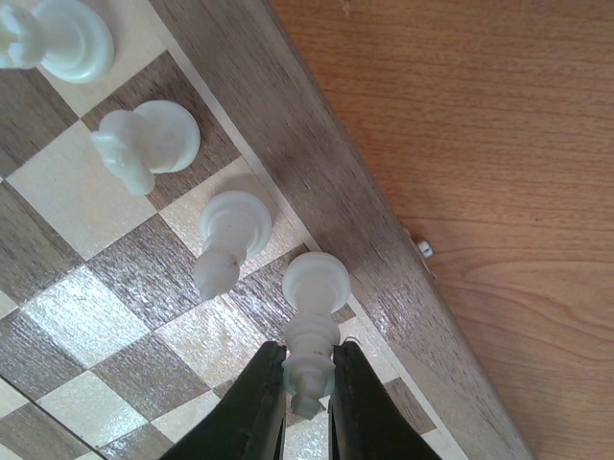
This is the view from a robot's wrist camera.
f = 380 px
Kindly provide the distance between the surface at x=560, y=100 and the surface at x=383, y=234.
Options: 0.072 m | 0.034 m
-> 0.072 m
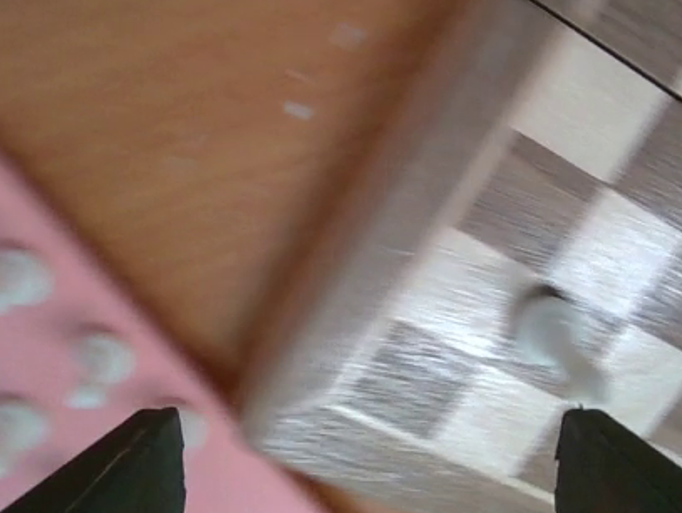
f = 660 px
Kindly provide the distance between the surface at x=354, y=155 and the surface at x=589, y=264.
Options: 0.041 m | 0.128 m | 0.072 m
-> 0.072 m
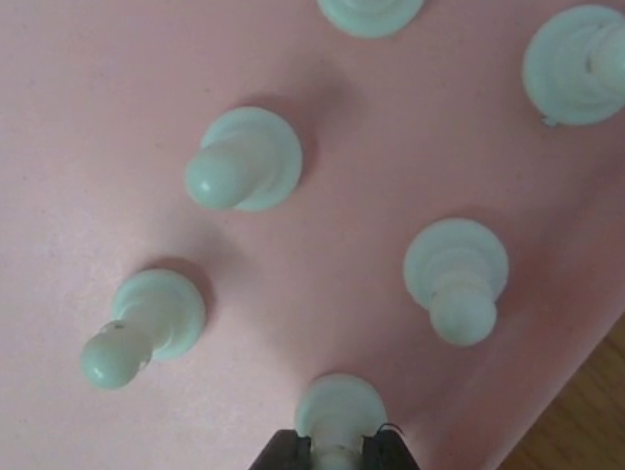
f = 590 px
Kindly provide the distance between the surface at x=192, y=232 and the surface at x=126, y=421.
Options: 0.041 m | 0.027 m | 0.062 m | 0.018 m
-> 0.041 m
